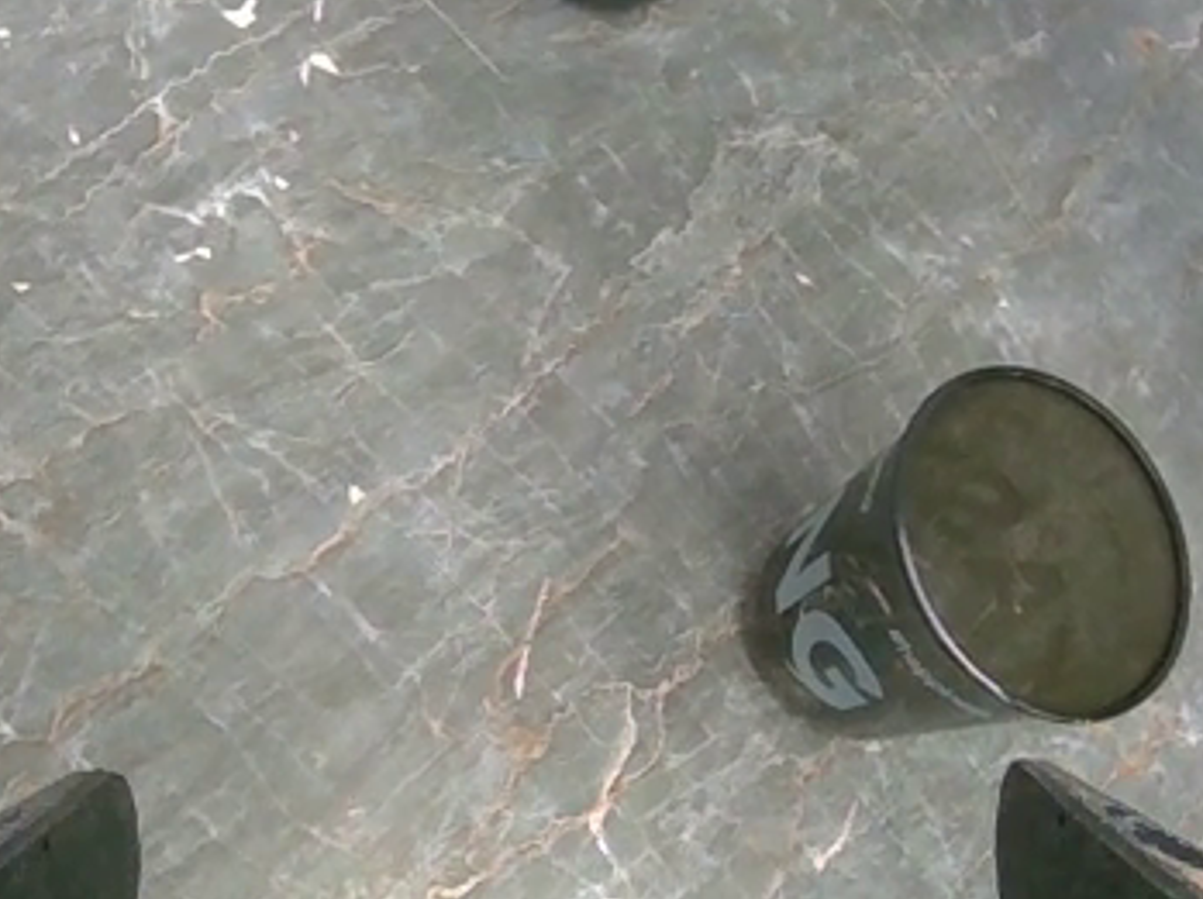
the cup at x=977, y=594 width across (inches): 4
